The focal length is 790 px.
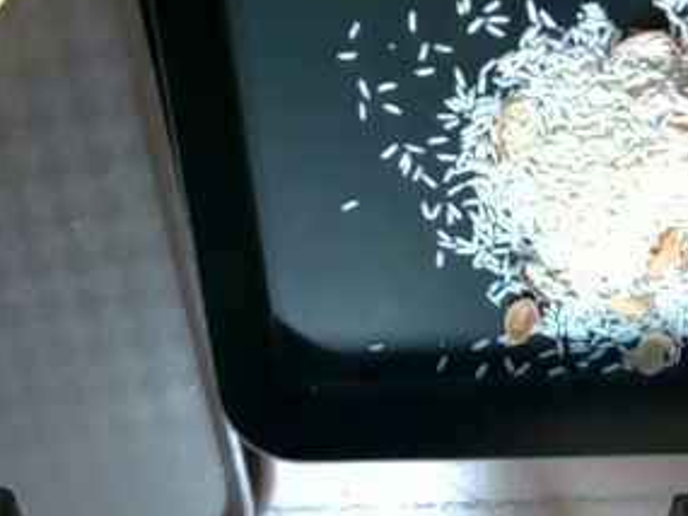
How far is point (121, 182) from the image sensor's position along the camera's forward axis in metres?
0.283

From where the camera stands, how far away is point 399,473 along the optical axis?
29.8 centimetres

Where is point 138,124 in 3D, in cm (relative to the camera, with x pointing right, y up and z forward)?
(-7.3, 4.7, 27.7)

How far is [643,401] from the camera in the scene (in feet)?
0.864

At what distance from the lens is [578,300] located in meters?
0.264

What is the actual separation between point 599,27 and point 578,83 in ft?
0.058

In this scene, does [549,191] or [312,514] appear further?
[312,514]

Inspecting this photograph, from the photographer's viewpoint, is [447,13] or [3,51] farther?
[3,51]

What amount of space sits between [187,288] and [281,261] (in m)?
0.038

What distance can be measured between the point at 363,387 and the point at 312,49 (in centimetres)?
12.1

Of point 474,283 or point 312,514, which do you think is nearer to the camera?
point 474,283

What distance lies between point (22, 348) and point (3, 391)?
0.023 metres

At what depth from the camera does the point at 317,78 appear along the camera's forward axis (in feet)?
0.856

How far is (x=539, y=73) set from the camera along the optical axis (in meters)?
0.248

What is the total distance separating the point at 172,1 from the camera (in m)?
0.241

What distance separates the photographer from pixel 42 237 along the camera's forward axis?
11.59 inches

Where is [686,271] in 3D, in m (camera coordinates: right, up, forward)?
(0.110, -0.004, 0.253)

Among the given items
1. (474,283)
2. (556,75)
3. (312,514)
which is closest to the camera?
(556,75)

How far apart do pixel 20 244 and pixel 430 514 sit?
189mm

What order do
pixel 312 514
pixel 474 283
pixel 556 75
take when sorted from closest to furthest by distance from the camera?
pixel 556 75 → pixel 474 283 → pixel 312 514

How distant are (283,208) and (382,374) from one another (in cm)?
7.1

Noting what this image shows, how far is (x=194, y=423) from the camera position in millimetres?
306

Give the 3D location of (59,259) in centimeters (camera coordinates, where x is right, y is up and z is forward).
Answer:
(-10.8, -0.1, 29.6)
